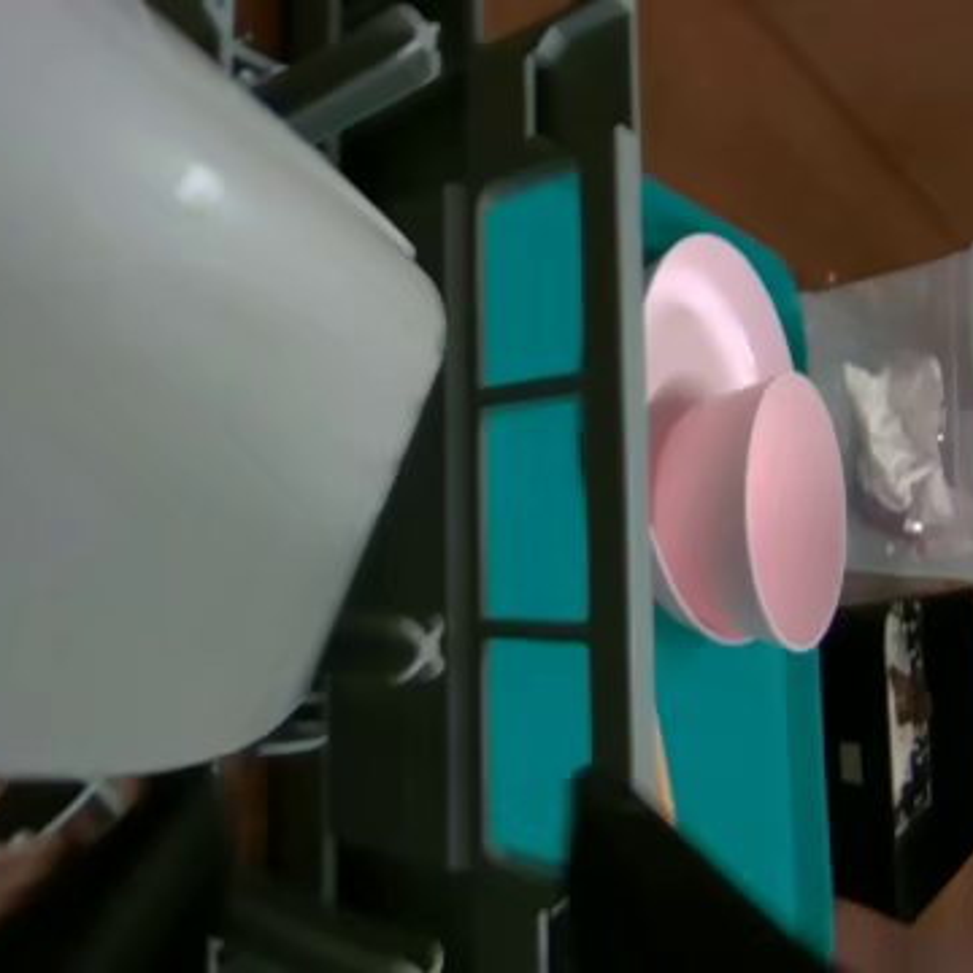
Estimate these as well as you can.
Side offset from my fingertips to the teal tray at x=736, y=693?
right 6.7 in
Estimate how far from the lens the teal tray at x=736, y=693 is.
17.5 in
